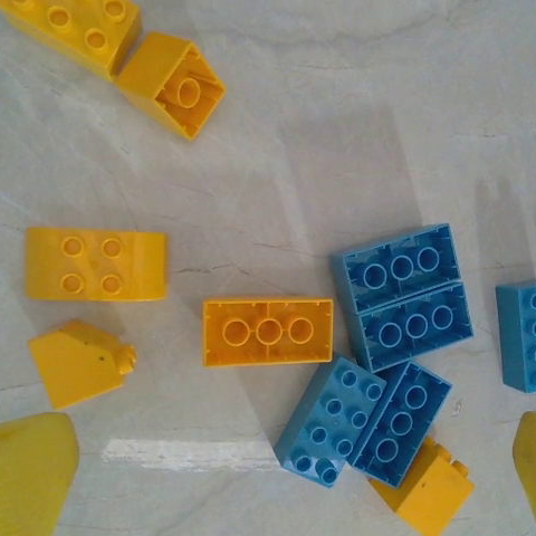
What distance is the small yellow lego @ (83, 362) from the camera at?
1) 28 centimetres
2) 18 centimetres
2)
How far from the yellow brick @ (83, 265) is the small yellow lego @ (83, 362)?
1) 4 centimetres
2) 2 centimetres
1)
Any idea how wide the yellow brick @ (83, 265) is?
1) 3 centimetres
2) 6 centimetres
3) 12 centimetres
1)
